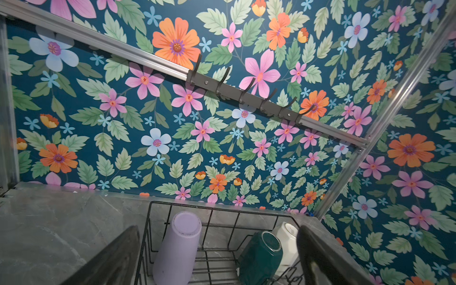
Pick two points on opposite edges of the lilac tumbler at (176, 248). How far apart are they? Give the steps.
Physical size: about 6.9 cm
Opposite edges: (161, 245), (196, 253)
Apparent size = sqrt((196 - 161)^2 + (253 - 245)^2) = 36 px
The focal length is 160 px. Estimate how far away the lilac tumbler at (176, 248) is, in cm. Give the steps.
Depth = focal length * physical size / apparent size = 160 * 6.9 / 36 = 30.7 cm
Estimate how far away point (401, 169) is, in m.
0.603
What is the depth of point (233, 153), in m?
0.591
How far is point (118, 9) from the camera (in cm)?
36.0
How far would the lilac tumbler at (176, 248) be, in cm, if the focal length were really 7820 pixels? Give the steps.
Depth = focal length * physical size / apparent size = 7820 * 6.9 / 36 = 1498.8 cm
